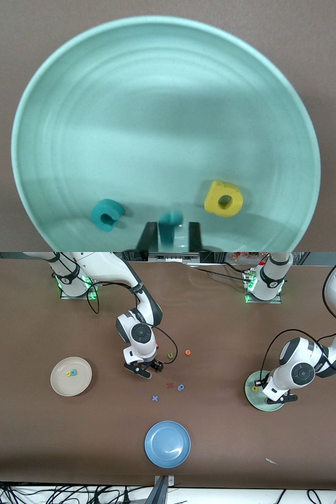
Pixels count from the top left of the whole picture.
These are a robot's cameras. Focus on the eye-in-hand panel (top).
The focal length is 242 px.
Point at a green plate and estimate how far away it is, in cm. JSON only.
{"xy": [167, 93], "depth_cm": 15.7}
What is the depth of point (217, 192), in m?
0.165
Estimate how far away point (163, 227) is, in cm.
16.3
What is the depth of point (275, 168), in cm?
16.1
